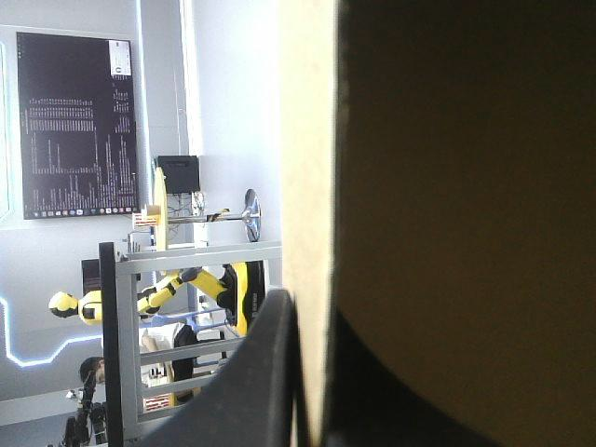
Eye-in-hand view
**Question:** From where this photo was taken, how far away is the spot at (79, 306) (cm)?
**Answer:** 351.5 centimetres

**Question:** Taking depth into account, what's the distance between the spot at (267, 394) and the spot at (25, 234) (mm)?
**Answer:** 6316 millimetres

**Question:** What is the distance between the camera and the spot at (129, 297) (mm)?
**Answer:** 1711 millimetres

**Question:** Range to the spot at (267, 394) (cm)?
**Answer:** 7.1 centimetres

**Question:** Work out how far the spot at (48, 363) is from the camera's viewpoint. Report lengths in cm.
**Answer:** 548.7 centimetres

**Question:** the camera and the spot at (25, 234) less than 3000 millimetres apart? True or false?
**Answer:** False

